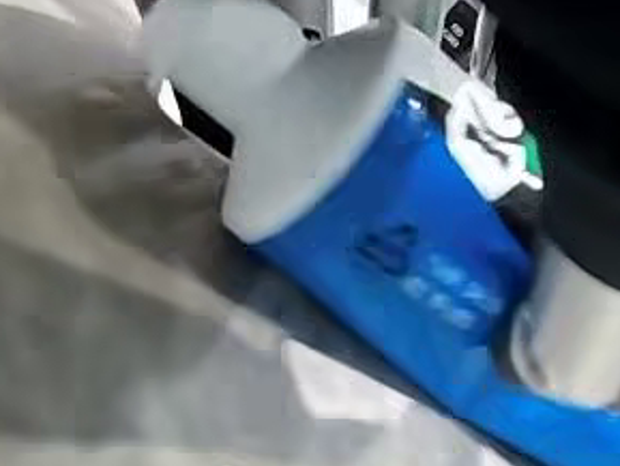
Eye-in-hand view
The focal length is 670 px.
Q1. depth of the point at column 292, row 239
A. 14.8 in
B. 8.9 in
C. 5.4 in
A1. C.

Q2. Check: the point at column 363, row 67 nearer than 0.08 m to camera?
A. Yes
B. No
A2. B.

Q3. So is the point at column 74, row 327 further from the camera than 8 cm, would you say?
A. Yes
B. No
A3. A.

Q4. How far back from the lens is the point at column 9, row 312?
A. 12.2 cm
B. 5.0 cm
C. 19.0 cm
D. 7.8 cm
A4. A.

